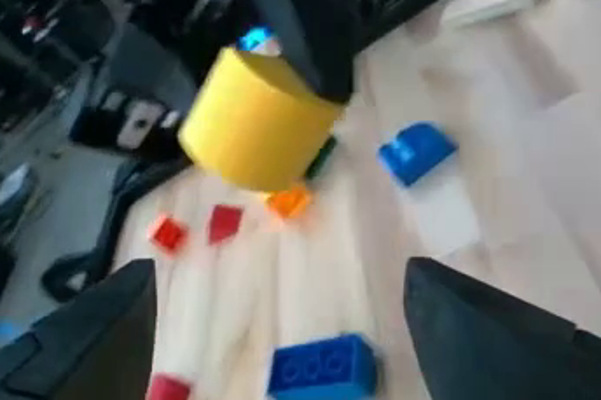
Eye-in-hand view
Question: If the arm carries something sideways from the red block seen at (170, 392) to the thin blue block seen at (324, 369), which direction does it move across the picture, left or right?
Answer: right

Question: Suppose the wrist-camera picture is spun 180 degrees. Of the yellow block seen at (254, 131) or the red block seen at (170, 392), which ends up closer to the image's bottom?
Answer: the yellow block

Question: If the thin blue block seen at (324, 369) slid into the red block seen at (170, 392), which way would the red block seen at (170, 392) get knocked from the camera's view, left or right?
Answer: left

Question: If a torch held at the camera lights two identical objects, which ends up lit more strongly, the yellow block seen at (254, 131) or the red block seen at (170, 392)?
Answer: the yellow block

